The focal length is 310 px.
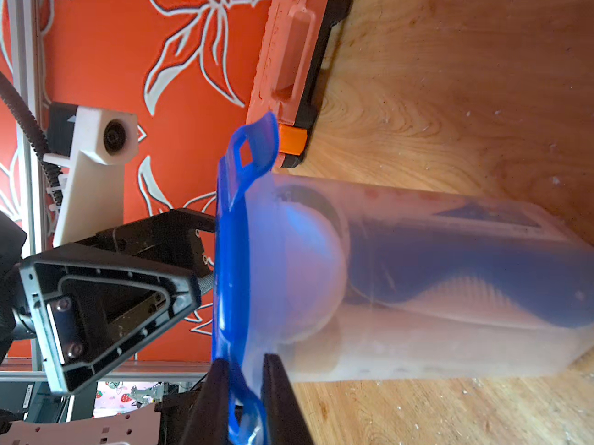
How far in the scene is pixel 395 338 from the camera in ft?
0.406

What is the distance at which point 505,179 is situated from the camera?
18.5 cm

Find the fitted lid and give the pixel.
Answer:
(231, 262)

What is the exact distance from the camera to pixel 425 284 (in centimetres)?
12.6

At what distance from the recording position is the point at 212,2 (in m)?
0.469

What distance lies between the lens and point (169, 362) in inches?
29.68

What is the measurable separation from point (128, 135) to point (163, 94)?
1.245 ft

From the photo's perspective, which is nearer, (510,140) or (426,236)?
(426,236)

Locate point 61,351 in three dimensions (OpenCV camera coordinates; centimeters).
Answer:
(-11.4, 5.9, 13.8)

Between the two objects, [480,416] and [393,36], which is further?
[393,36]

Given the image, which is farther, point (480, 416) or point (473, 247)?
point (480, 416)

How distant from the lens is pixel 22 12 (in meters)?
0.376

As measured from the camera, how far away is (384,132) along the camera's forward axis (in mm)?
282

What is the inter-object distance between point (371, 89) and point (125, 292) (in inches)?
10.58

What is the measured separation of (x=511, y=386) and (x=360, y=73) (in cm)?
26.7

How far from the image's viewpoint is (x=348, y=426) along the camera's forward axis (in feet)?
0.966

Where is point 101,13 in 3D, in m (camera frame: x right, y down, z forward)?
(-0.309, -0.309, 0.422)

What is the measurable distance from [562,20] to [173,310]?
23.3 centimetres
